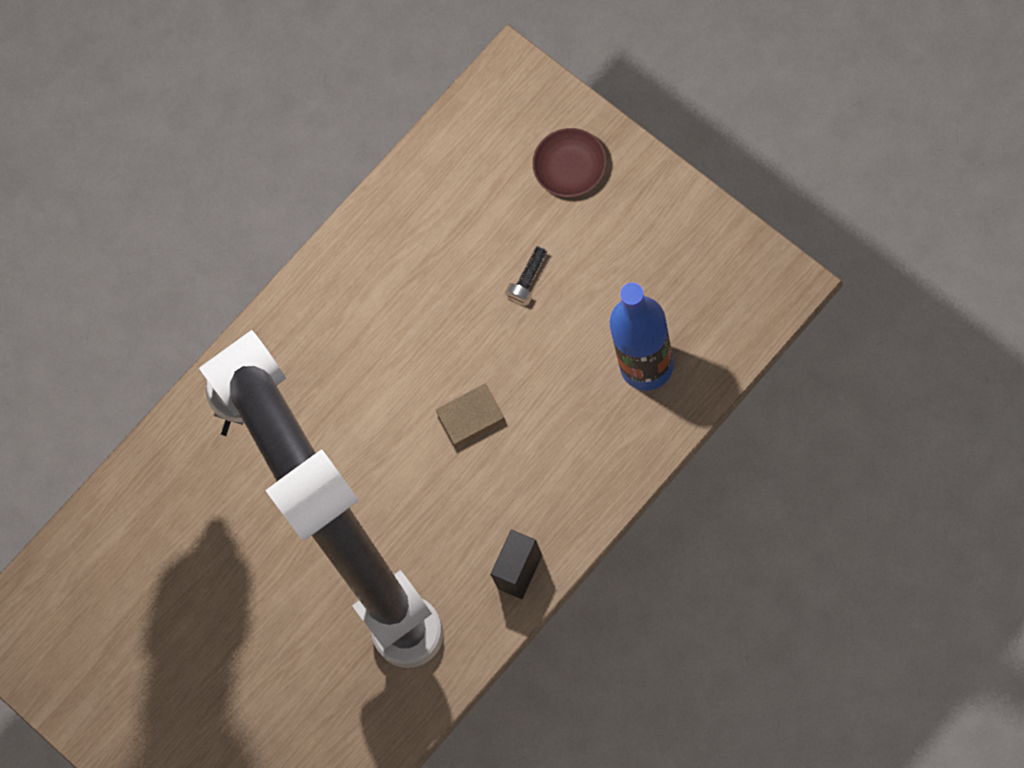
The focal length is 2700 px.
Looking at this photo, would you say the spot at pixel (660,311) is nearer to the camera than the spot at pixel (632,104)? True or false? True.
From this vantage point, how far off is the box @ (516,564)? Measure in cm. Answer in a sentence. The box @ (516,564) sits about 362cm away.
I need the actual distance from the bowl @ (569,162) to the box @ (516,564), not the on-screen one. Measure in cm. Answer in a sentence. My estimate is 62cm.
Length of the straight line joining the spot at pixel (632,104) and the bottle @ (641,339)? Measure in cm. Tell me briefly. Best guess: 128cm.
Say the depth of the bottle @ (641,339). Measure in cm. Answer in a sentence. The bottle @ (641,339) sits about 358cm away.
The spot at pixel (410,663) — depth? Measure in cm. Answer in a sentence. Its depth is about 366cm.
